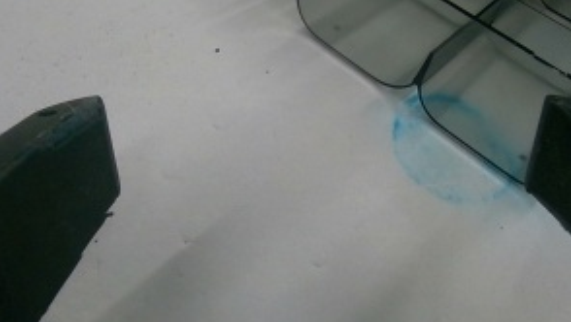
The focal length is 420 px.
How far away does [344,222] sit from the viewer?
0.129m

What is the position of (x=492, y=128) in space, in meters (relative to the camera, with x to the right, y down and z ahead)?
(0.077, -0.012, 0.153)

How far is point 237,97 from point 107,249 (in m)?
0.065

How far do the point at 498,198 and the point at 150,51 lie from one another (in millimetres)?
135

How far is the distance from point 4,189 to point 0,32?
0.125 m

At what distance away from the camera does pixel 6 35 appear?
0.151 metres

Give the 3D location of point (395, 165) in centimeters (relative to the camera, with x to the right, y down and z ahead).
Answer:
(3.8, 0.2, 14.3)

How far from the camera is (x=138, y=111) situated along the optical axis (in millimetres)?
141

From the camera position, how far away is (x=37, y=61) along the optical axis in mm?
147

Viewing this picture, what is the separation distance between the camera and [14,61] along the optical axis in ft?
0.477

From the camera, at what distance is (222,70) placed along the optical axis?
0.156 m

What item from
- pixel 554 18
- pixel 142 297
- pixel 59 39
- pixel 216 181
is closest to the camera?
pixel 142 297

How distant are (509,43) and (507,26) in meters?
0.096

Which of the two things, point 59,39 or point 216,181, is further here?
point 59,39

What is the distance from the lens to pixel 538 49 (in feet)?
0.629

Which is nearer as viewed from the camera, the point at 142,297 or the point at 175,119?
the point at 142,297

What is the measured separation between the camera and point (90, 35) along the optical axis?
0.157 m

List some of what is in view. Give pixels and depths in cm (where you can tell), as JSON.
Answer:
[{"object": "blue ring stain", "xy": [453, 148]}, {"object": "box", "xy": [492, 32], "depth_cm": 11.9}]
